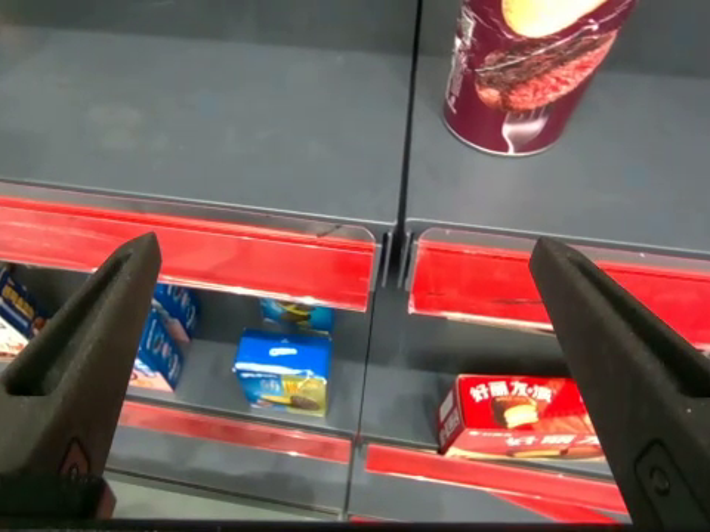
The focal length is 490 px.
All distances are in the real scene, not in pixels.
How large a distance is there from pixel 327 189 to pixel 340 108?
0.213ft

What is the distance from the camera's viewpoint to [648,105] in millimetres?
296

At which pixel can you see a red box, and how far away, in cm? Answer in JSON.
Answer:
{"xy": [516, 414], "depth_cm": 51.3}

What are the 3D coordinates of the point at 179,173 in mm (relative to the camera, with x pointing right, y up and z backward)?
(-97, 51, -258)

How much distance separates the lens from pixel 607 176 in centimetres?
26.5

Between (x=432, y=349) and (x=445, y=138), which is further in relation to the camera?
(x=432, y=349)

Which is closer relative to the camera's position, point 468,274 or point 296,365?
point 468,274

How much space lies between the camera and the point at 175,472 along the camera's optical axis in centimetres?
84.8

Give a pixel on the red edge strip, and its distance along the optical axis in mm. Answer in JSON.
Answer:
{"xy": [213, 243], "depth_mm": 250}

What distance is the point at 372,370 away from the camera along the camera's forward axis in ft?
2.14

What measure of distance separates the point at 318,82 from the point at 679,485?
280mm

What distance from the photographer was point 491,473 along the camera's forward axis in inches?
23.87

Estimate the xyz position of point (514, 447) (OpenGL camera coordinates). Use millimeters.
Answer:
(172, -199, -545)

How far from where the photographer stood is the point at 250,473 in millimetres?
836

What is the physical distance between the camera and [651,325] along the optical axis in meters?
0.09

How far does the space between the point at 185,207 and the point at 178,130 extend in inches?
2.33

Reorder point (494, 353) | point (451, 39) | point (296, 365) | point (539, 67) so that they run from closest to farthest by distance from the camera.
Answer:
point (539, 67) → point (451, 39) → point (296, 365) → point (494, 353)

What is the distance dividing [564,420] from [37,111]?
53.3cm

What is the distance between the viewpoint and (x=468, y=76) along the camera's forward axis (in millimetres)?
246
